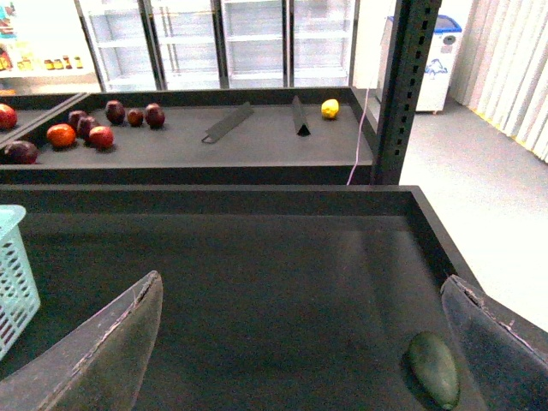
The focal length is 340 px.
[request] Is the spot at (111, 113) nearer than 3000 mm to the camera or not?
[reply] Yes
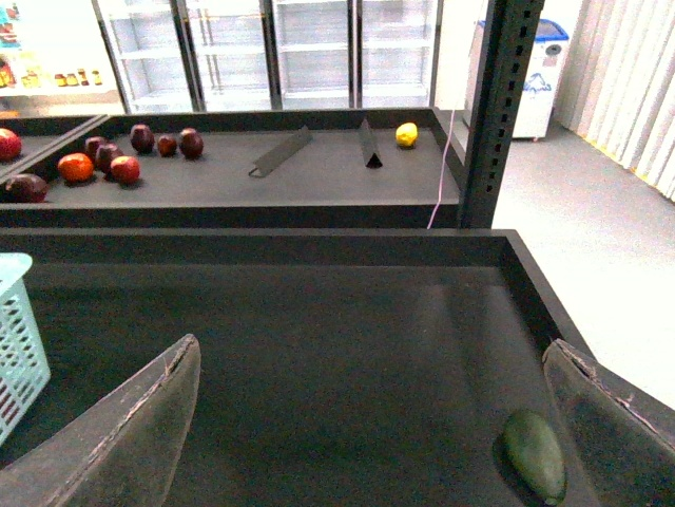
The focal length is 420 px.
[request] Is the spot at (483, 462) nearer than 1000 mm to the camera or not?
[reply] Yes
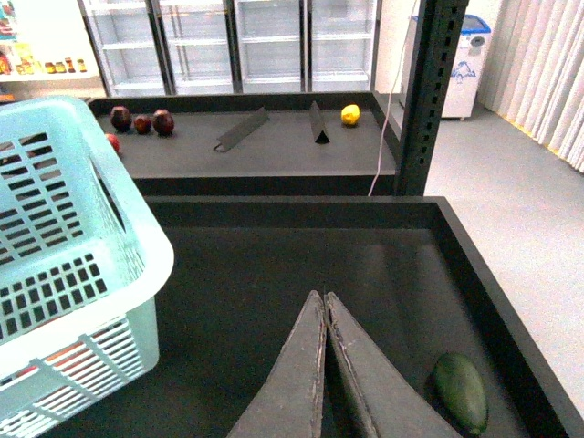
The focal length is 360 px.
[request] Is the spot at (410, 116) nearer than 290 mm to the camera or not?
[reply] No
